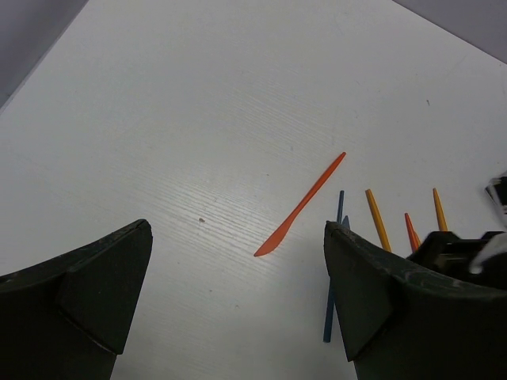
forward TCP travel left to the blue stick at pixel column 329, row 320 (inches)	1.3
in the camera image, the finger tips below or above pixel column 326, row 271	above
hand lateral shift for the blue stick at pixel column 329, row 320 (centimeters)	right 10.2
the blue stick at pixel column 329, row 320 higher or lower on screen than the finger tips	lower
